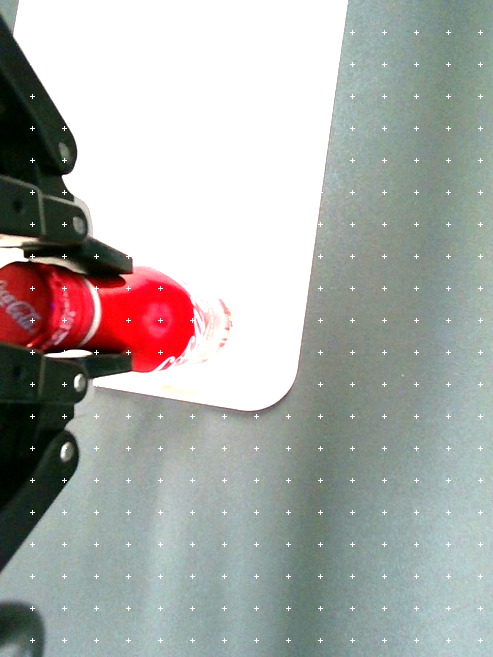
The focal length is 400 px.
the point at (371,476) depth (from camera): 28 centimeters
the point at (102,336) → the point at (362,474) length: 23 centimeters
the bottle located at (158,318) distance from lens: 15 centimeters
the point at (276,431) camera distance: 29 centimeters
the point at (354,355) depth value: 28 centimeters
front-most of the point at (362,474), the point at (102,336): The point at (102,336)
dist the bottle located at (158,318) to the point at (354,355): 18 centimeters
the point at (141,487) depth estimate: 30 centimeters
